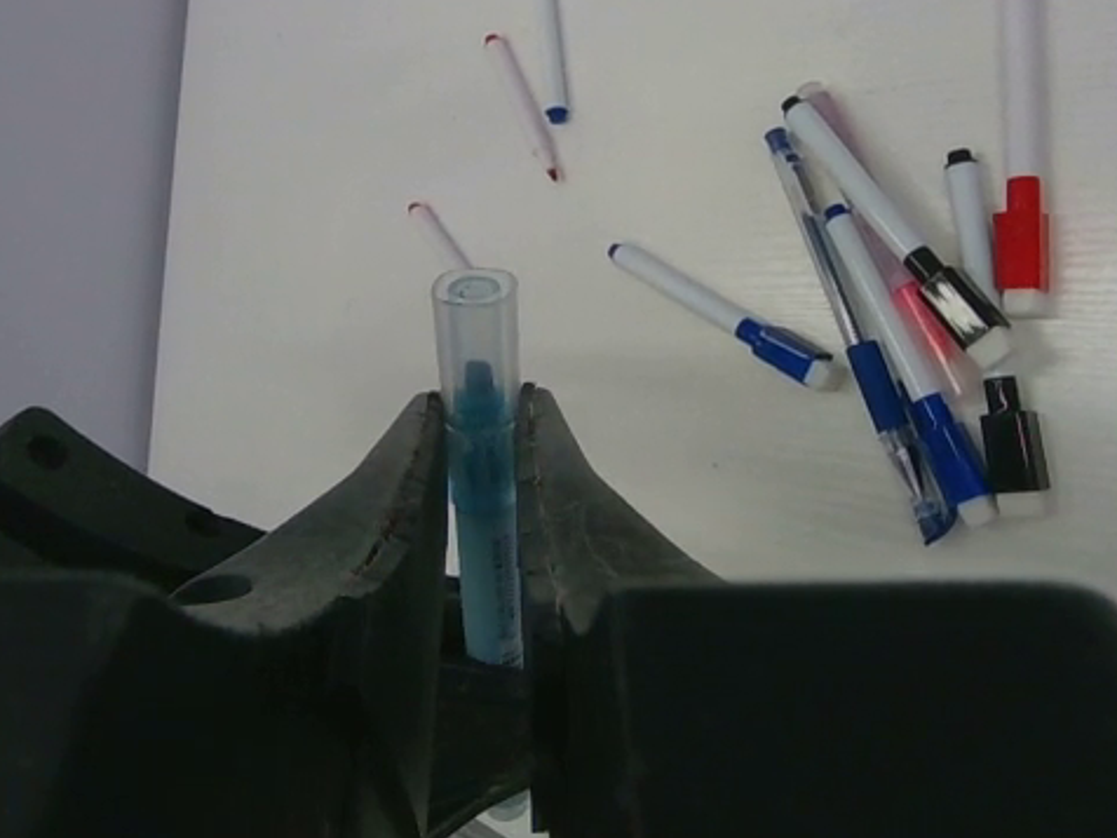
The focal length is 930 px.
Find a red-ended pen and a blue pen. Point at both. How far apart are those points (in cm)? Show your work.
Red-ended pen: at (1021, 235), depth ≈ 26.1 cm
Blue pen: at (867, 357), depth ≈ 29.5 cm
Difference across the image ≈ 4.8 cm
Depth difference = 29.5 - 26.1 = 3.4 cm
Total distance = √(difference across the image² + depth difference²) = √(4.8² + 3.4²) = 5.9 cm
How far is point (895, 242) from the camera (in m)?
0.280
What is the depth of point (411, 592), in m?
0.090
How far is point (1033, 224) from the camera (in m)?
0.260
